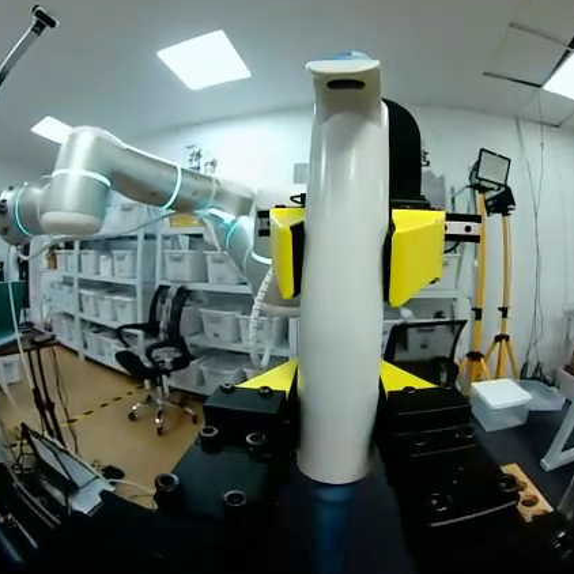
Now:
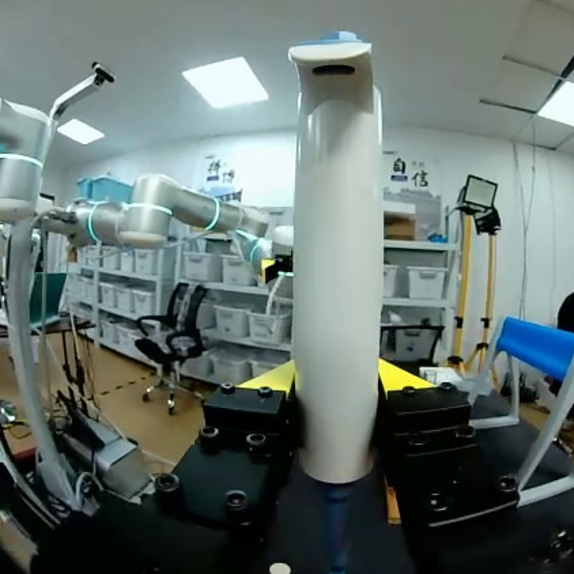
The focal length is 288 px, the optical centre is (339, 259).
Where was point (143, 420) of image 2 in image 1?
[129, 444]
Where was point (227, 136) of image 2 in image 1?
[209, 123]
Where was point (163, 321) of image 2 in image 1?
[146, 330]
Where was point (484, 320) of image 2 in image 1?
[502, 309]
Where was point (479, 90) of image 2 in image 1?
[481, 63]
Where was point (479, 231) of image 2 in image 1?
[489, 213]
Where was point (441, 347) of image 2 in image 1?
[460, 342]
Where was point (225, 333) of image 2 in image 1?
[214, 340]
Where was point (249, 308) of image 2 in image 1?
[238, 310]
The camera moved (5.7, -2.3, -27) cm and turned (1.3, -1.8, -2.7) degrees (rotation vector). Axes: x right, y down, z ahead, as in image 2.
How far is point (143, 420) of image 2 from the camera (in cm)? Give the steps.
In image 1: (129, 444)
Lens distortion: too large to triangulate
Estimated depth ~ 137.6 cm
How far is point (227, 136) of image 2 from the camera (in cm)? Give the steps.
In image 1: (209, 123)
Lens distortion: too large to triangulate
Estimated depth ~ 291.8 cm
